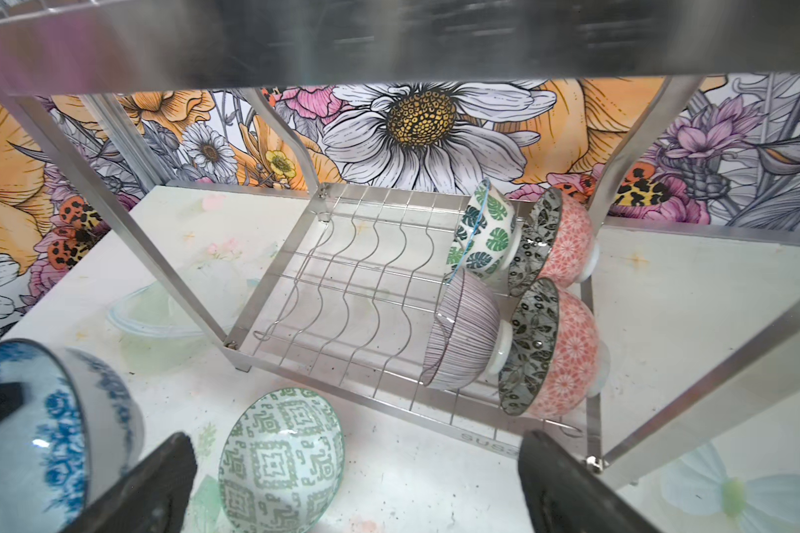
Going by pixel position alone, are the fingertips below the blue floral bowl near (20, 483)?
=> No.
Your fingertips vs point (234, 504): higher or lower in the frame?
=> The fingertips are higher in the frame.
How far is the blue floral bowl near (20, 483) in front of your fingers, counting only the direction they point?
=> The blue floral bowl near (20, 483): 59 millimeters.
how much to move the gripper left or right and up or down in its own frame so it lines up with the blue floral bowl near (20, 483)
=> To line the gripper up with the blue floral bowl near (20, 483) in its own frame, it should move 194 millimeters left and 107 millimeters down.
